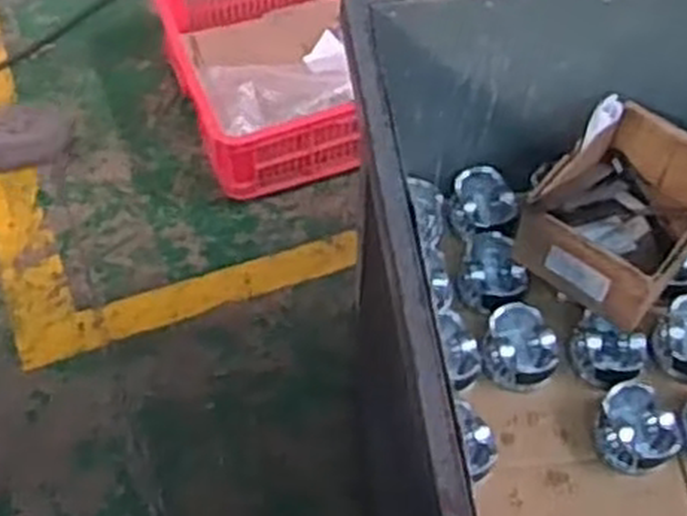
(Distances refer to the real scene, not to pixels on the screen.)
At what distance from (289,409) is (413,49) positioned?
1.999ft

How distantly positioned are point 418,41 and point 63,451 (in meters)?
0.759

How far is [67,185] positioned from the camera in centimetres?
155.4

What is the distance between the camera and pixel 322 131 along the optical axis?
4.847 feet

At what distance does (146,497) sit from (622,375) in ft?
2.169

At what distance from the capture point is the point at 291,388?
1.344 m

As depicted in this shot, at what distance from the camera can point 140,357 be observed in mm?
1382

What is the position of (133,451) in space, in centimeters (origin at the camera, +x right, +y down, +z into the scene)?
(-29.0, 26.6, 126.9)

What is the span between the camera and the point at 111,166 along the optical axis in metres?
1.572

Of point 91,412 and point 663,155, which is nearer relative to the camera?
point 663,155

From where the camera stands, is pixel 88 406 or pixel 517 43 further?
pixel 88 406

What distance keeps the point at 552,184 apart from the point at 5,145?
0.963 metres

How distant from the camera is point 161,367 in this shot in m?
1.375

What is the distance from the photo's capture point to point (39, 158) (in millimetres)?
1568

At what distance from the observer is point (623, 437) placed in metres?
0.874

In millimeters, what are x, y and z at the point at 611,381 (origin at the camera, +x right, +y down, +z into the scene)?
(273, 125, 937)

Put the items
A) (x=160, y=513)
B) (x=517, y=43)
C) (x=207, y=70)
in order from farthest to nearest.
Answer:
(x=207, y=70) → (x=160, y=513) → (x=517, y=43)

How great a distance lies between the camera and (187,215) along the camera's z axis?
5.005 ft

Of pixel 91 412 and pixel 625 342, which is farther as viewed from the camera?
pixel 91 412

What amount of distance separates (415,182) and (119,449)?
56.8cm

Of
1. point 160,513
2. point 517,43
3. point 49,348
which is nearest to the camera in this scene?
point 517,43

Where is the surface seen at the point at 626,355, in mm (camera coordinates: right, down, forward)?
(290, 100, 941)

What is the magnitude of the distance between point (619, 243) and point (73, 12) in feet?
3.948
